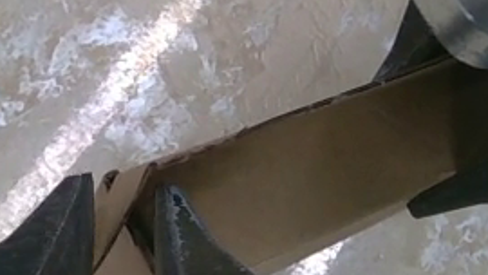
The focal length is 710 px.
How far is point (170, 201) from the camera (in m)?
0.128
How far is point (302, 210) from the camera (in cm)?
17.6
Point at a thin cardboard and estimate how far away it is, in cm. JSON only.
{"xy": [304, 180], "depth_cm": 17.7}
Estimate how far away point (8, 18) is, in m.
0.338
